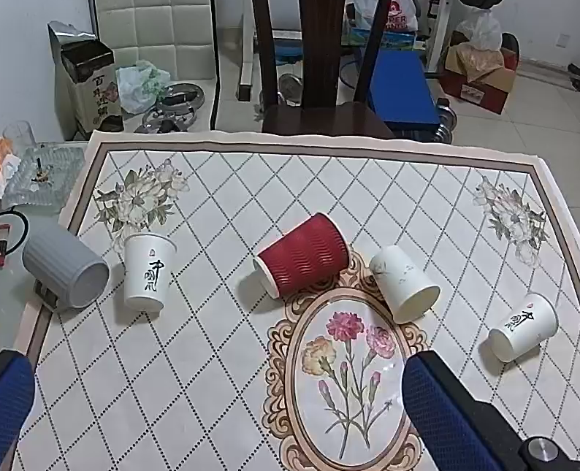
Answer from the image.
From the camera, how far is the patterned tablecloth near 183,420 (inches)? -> About 19.5 in.
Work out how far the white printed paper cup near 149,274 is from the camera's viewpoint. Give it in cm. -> About 55.4 cm.
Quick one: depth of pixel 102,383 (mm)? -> About 511 mm.
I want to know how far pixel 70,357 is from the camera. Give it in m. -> About 0.527 m.
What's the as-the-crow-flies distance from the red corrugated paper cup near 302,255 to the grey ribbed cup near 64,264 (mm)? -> About 309 mm.
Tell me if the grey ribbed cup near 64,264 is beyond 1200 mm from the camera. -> Nope.
